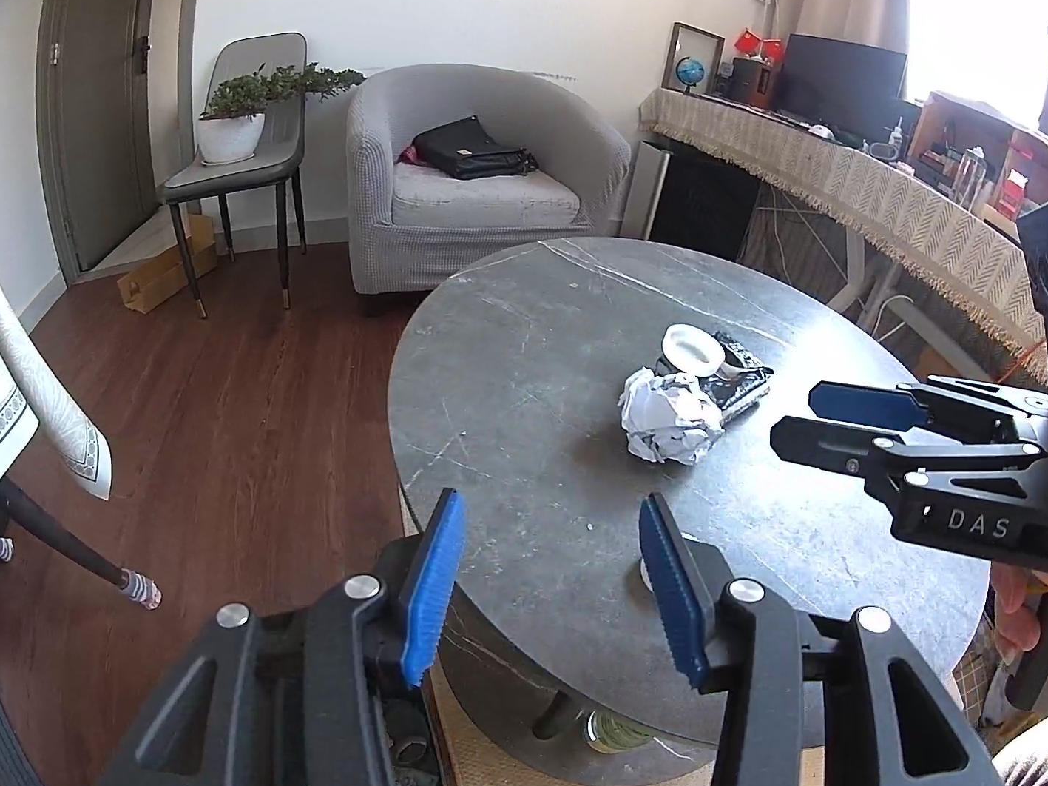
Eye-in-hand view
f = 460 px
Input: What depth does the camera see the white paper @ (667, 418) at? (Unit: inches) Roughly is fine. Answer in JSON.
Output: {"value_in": 8}
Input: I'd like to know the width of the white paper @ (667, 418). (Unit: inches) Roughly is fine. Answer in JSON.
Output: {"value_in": 2}
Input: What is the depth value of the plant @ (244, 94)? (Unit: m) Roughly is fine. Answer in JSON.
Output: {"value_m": 0.78}
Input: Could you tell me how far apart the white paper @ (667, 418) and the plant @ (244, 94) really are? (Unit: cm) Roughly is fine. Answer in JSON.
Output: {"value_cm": 127}
